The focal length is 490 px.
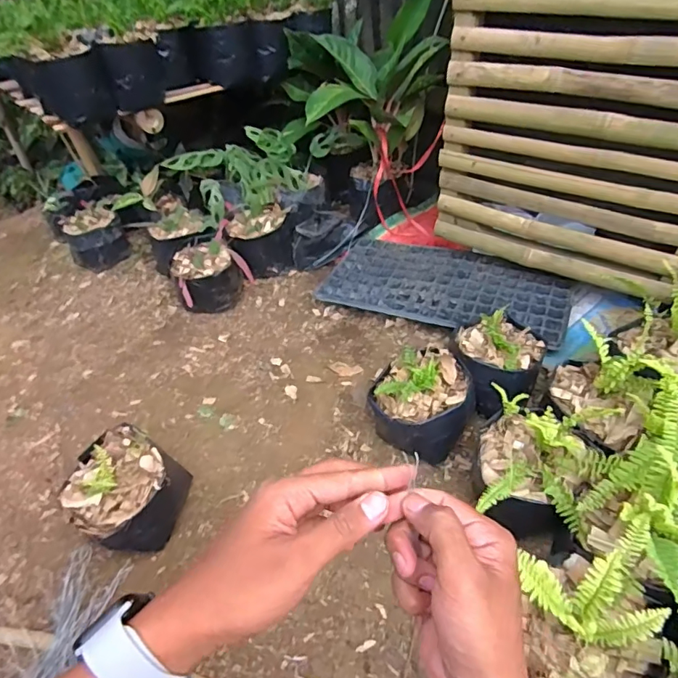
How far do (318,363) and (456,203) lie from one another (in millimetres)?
476

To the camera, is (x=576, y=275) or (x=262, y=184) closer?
(x=576, y=275)

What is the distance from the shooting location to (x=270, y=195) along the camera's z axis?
1.324 m

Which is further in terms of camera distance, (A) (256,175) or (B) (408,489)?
(A) (256,175)

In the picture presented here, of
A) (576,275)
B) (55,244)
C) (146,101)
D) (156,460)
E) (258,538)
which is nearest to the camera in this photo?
(258,538)

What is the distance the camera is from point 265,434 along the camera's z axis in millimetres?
902

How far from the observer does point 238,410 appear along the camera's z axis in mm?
949

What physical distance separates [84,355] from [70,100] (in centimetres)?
57.1

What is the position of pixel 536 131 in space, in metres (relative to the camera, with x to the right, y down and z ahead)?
(0.365, -0.382, 0.913)

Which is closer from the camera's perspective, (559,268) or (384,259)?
(559,268)

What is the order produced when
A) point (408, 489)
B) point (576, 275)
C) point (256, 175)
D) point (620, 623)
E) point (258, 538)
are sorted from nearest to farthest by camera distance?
point (258, 538) → point (408, 489) → point (620, 623) → point (576, 275) → point (256, 175)

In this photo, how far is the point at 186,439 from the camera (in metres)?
0.902

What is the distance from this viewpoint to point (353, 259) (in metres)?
1.241

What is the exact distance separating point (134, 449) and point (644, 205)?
3.097 feet

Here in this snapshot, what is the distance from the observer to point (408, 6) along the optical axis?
4.247 feet

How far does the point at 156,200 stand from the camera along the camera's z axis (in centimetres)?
142.6

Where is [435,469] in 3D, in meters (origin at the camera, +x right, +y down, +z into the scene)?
(0.160, 0.217, 0.824)

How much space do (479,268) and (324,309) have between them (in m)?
0.371

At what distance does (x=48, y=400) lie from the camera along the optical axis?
1.010 metres

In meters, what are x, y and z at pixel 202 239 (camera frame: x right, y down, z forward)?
(-0.334, -0.243, 1.207)

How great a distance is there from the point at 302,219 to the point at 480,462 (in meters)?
0.845

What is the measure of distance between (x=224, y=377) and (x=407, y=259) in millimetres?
527

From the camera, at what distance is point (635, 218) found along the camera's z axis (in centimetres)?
88.8
